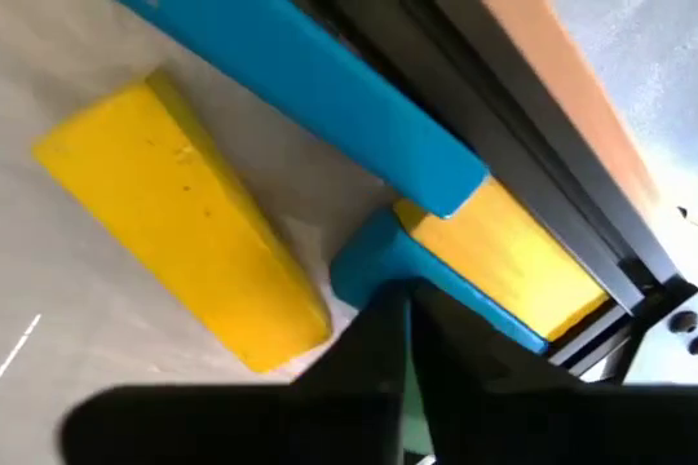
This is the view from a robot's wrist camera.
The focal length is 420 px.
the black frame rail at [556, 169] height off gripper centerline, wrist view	up 1.4in
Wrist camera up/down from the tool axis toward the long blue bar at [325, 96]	up
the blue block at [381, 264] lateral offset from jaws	left 0.2in
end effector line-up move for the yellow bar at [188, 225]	left 1.8in and up 1.0in
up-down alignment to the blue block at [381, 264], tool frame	up 0.6in
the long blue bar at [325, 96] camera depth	2.8in
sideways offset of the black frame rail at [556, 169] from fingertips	right 1.3in
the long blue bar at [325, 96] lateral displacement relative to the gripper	left 0.7in
